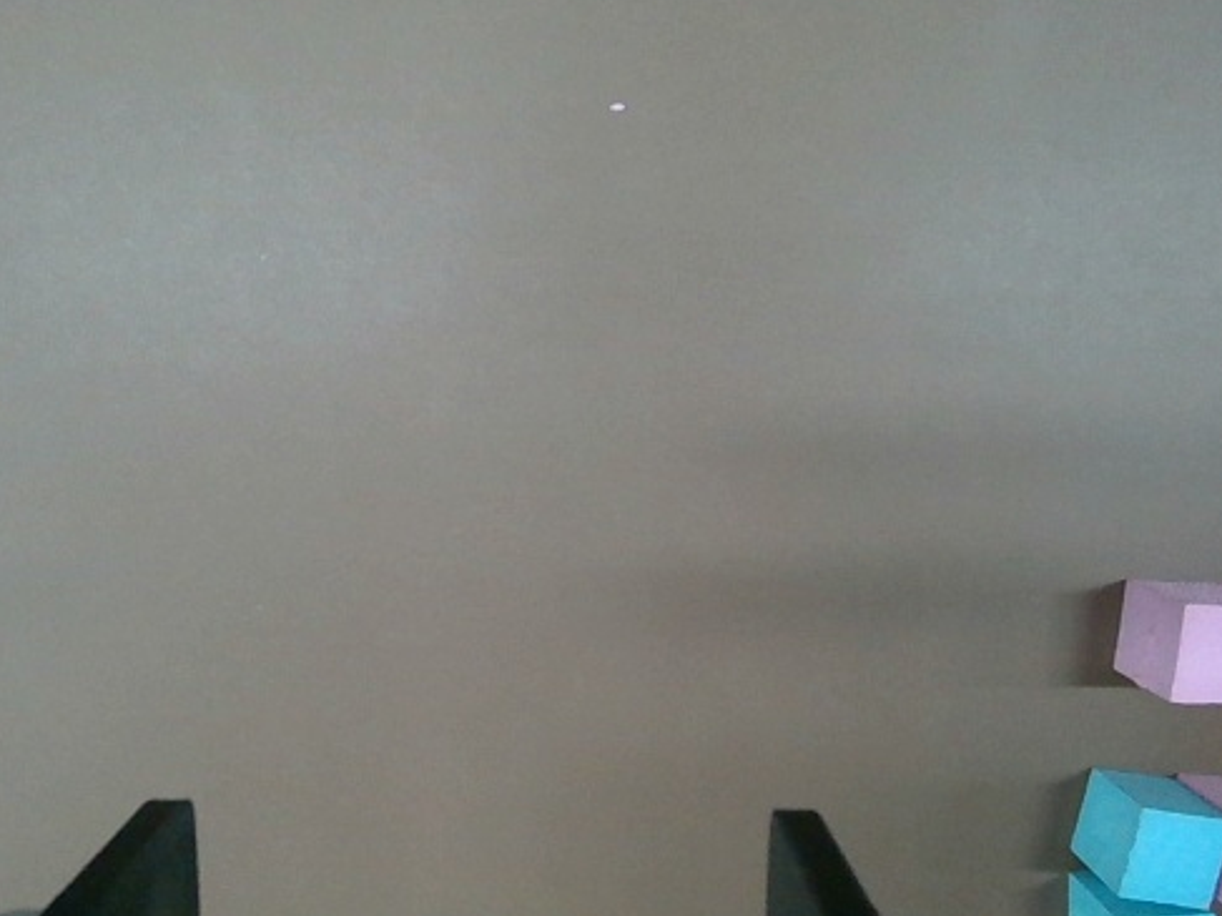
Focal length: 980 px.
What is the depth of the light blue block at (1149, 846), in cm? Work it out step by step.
Actual size ~ 8.2 cm
Opposite edges: (1136, 899), (1168, 778)
Size in the image = sqrt((1168 - 1136)**2 + (899 - 778)**2) = 125 px
Depth = focal length * actual size / size in the image = 980 * 8.2 / 125 = 64.3 cm
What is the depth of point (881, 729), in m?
0.647
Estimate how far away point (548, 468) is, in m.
0.620
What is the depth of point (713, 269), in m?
0.598
